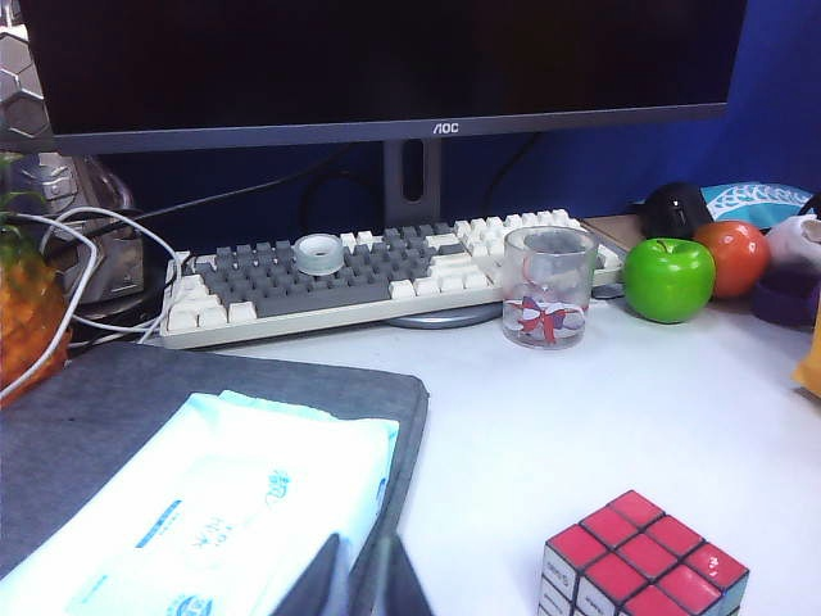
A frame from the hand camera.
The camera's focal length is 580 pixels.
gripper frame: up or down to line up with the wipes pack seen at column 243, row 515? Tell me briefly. Move the gripper down.
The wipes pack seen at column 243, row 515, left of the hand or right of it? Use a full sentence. In this image, the wipes pack seen at column 243, row 515 sits on the gripper's left.
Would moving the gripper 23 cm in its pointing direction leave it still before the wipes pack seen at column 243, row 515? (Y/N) N
